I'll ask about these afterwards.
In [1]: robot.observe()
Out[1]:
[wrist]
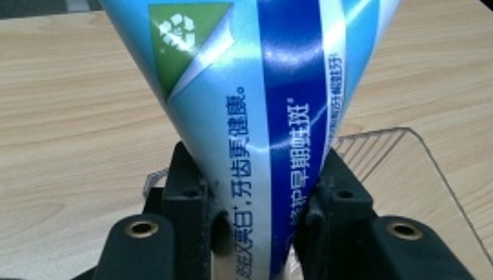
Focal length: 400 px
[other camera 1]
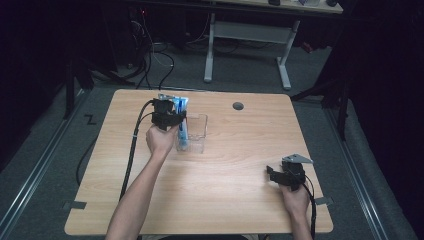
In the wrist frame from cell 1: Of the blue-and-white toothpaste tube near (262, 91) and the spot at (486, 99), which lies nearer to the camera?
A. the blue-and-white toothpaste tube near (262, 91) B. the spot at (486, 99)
A. the blue-and-white toothpaste tube near (262, 91)

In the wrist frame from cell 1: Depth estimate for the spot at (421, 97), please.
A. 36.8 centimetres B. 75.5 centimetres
A. 36.8 centimetres

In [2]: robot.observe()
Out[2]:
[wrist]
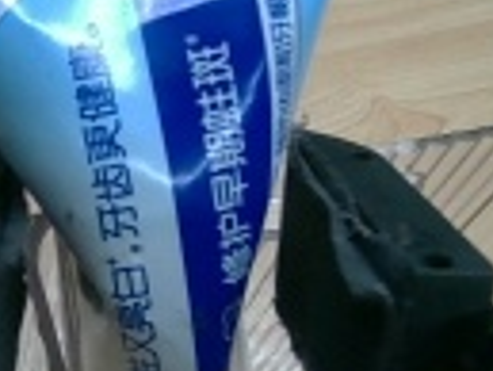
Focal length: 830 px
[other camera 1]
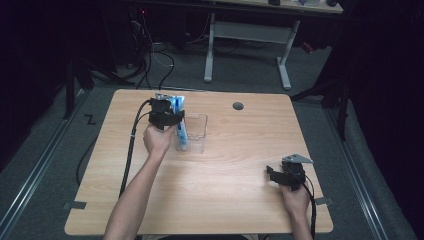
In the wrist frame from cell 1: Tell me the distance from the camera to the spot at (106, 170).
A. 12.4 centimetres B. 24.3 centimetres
B. 24.3 centimetres

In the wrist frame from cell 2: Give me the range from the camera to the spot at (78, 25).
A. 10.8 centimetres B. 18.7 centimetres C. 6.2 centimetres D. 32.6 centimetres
C. 6.2 centimetres

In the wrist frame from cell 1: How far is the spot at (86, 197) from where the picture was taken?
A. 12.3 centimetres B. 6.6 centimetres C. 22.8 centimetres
C. 22.8 centimetres

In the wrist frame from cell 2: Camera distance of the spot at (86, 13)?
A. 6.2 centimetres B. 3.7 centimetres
A. 6.2 centimetres

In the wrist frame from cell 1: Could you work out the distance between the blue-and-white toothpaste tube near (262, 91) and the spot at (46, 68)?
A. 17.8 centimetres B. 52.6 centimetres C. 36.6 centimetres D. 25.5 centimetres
D. 25.5 centimetres

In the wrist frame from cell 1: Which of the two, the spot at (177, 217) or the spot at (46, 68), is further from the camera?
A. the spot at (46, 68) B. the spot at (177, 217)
A. the spot at (46, 68)

